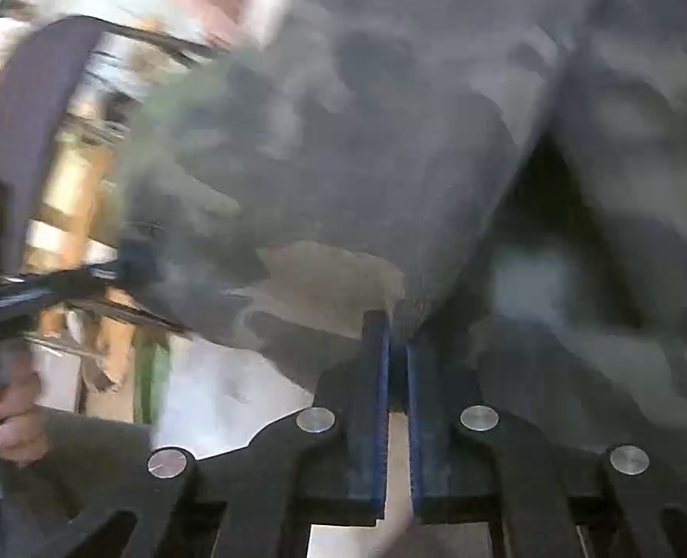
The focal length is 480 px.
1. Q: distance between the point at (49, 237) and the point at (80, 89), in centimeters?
Just about 113.3 cm.
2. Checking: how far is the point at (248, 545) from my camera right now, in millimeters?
61 mm, roughly.
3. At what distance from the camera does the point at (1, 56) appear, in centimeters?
It's about 97.0 cm away.
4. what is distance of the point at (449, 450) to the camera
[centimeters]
Estimated at 8.0 cm.
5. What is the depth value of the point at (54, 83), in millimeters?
It's about 613 mm away.
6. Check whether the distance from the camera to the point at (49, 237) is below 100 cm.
No.
